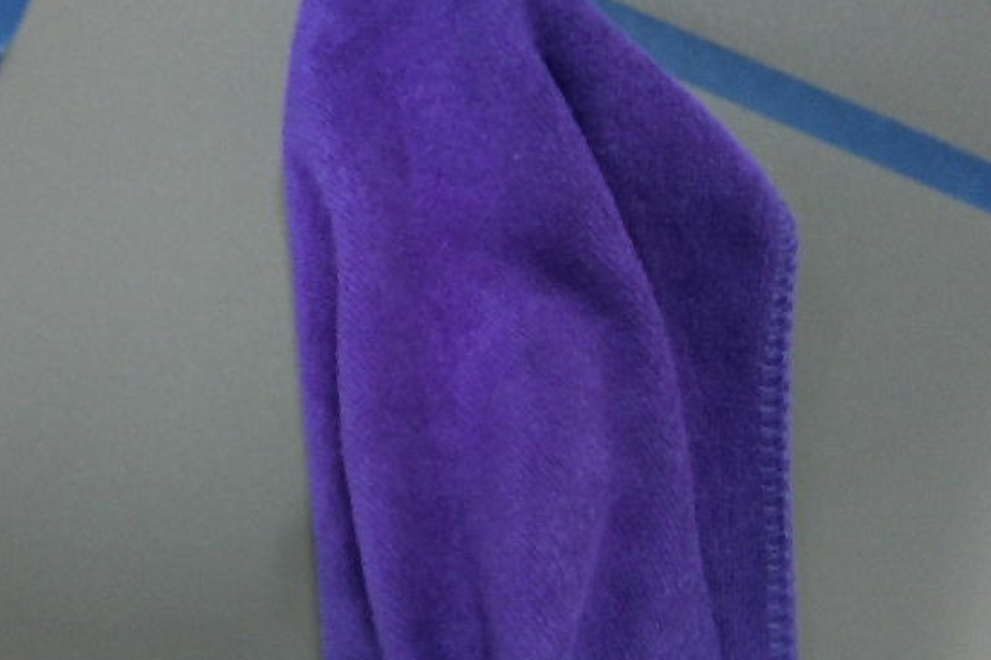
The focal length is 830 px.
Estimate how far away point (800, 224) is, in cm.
17.3
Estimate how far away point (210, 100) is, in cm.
16.9
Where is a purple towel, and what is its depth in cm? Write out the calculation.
Position in the image: (540, 251)
Opposite edges: (301, 373), (785, 366)
Apparent span = √((785 − 301)² + (373 − 366)²) = 484 px
Real span ≈ 9.7 cm
Distance = focal length × real span / apparent span = 830 × 9.7 / 484 = 16.6 cm
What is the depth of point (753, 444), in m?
0.169
